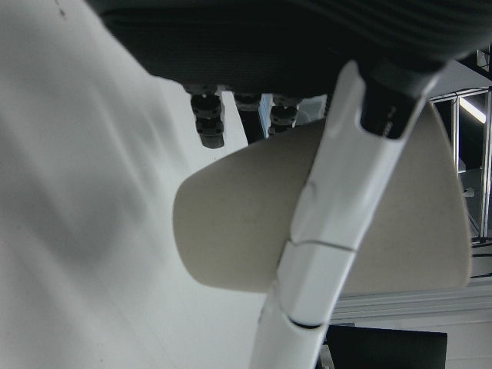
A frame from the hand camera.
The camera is 5 inches above the table.
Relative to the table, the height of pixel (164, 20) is 4 inches.
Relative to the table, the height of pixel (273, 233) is 4 inches.
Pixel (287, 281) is 5 inches above the table.
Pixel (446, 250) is 6 inches above the table.
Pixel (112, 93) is 0 inches above the table.
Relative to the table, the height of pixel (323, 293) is 5 inches.
